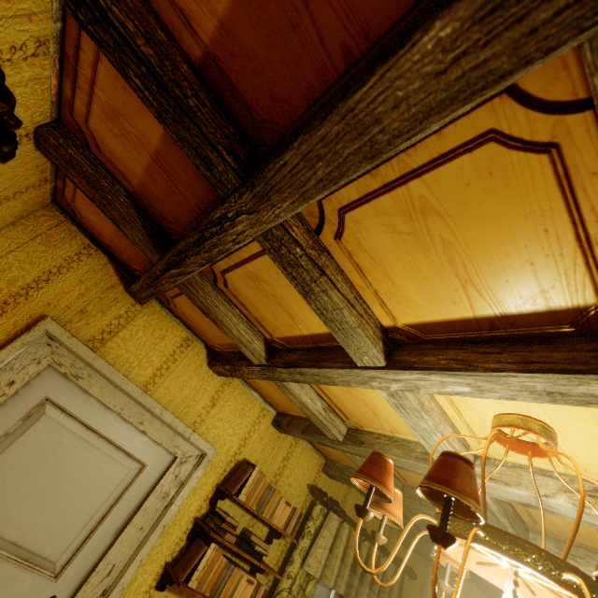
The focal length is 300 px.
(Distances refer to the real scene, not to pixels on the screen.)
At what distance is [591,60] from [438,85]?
194 millimetres

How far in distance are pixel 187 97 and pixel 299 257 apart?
541 mm

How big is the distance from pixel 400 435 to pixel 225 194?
1.70 metres

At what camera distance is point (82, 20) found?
78 cm

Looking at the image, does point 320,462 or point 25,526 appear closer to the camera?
point 25,526

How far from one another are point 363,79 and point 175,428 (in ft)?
7.83

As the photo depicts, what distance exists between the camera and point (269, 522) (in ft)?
7.63

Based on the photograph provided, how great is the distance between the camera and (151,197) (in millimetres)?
1403

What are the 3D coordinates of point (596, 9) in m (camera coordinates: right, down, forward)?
(0.37, -0.36, 0.38)

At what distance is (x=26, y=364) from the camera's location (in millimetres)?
1799

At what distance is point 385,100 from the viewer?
556mm

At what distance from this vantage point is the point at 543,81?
1.73 ft

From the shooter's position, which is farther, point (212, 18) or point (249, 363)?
point (249, 363)

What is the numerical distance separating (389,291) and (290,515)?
237 centimetres

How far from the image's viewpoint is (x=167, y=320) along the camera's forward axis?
7.72ft

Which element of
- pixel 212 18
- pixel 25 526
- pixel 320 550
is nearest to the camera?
pixel 212 18

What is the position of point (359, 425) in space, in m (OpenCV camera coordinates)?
(0.42, 0.87, 2.06)

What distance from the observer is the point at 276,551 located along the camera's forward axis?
8.61 ft

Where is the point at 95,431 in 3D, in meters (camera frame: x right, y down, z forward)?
(-1.36, 0.89, 2.01)

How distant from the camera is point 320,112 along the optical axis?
0.63 metres

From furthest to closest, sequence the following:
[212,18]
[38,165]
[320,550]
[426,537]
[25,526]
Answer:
[426,537]
[320,550]
[25,526]
[38,165]
[212,18]

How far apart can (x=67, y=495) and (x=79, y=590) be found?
1.78 ft

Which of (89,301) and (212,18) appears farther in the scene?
(89,301)
